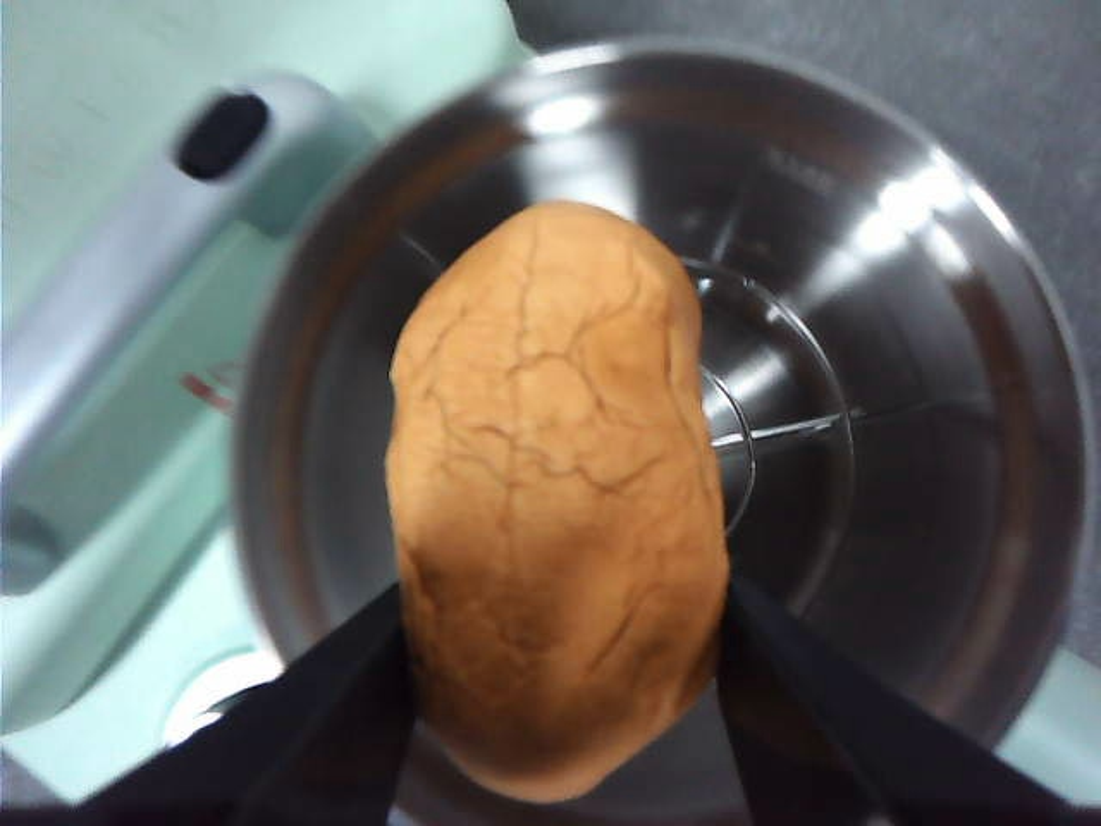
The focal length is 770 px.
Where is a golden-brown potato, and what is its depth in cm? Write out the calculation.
Position in the image: (551, 498)
Endpoints: (521, 212), (590, 788)
Size in the image = sqrt((590 - 521)^2 + (788 - 212)^2) = 580 px
Physical size: about 8.2 cm
Depth = focal length * physical size / size in the image = 770 * 8.2 / 580 = 10.9 cm
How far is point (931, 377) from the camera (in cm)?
16.1
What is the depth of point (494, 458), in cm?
10.2
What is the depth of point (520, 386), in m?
0.104
